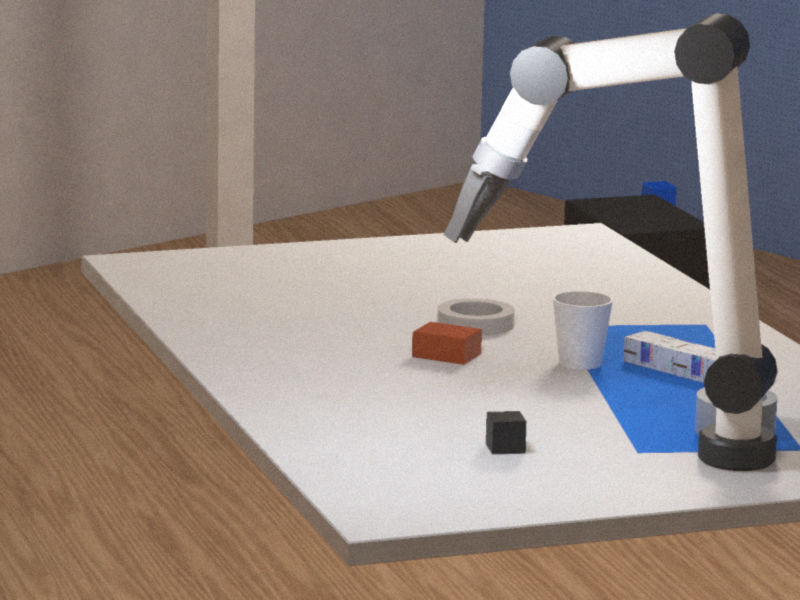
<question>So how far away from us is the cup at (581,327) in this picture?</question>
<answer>Its depth is about 13.4 feet.</answer>
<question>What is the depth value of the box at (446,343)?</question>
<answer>13.5 feet, roughly.</answer>
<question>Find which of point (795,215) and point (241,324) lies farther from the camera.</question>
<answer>That would be point (795,215).</answer>
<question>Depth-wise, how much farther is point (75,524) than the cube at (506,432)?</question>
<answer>6.5 feet behind.</answer>
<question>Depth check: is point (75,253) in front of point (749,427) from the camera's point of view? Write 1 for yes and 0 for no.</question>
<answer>0</answer>
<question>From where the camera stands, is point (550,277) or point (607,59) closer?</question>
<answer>Point (607,59) is nearer.</answer>
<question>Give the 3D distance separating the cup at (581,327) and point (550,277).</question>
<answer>They're about 1.6 feet apart.</answer>
